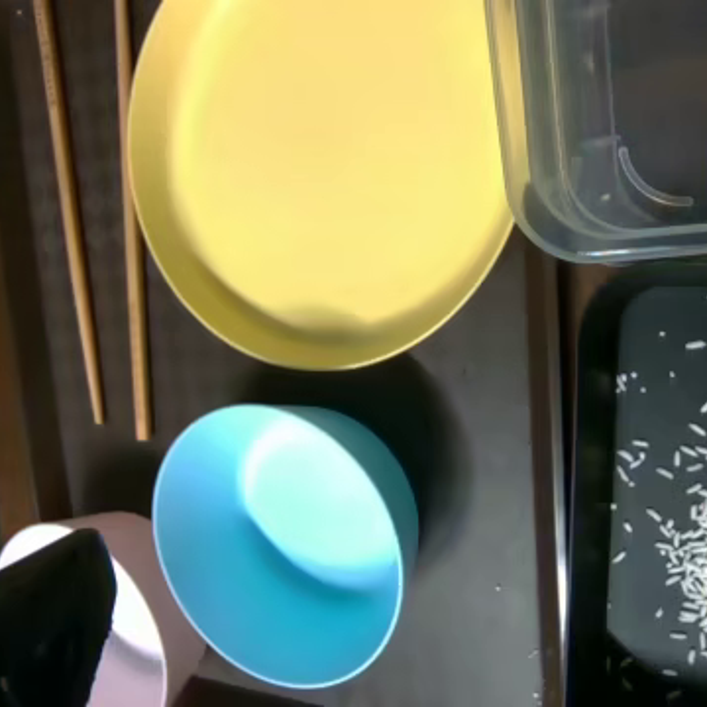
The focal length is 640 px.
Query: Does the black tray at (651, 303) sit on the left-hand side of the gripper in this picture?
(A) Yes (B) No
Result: B
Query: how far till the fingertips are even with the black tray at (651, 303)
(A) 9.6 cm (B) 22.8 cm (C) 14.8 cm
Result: C
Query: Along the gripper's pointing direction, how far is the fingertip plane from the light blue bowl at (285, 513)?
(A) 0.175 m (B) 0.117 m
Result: A
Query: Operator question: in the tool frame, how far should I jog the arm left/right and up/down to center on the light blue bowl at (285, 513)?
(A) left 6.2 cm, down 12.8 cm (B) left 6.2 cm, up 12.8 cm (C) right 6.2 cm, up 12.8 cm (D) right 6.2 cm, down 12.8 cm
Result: A
